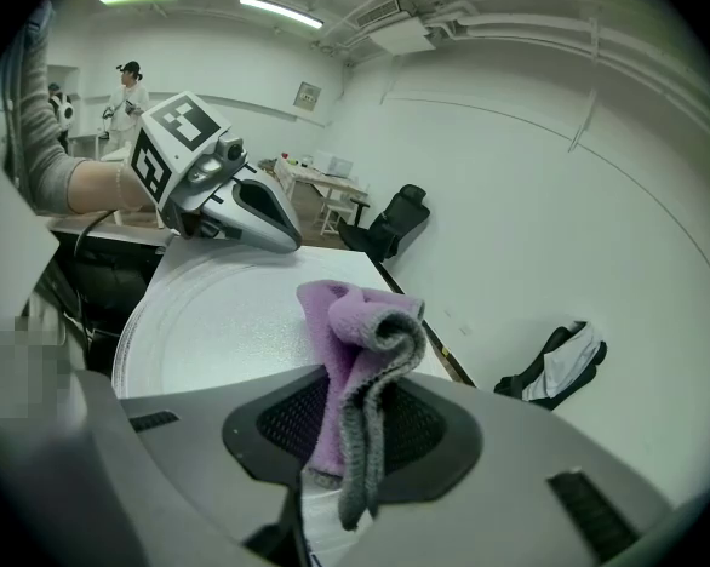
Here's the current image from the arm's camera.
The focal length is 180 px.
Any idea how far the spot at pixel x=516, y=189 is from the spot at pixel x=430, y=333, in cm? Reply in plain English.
The vector from the spot at pixel x=516, y=189 to the spot at pixel x=430, y=333 has a length of 154.8 cm.
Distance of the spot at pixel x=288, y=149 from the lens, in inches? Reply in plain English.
The camera sees the spot at pixel x=288, y=149 at a depth of 141.3 in.
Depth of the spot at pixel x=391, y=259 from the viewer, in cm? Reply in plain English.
The spot at pixel x=391, y=259 is at a depth of 218.0 cm.
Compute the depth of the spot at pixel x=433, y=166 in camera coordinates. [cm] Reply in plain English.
Relative to the camera, the spot at pixel x=433, y=166 sits at a depth of 162.7 cm.
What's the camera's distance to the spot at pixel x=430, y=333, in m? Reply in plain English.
The distance from the camera to the spot at pixel x=430, y=333 is 1.811 m.
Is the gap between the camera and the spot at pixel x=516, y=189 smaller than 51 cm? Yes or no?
No.
